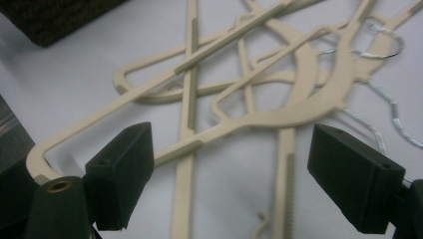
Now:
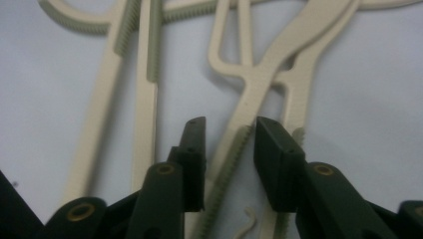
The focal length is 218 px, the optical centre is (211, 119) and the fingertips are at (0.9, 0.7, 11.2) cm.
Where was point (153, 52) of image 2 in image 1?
[191, 112]
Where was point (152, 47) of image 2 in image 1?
[190, 109]
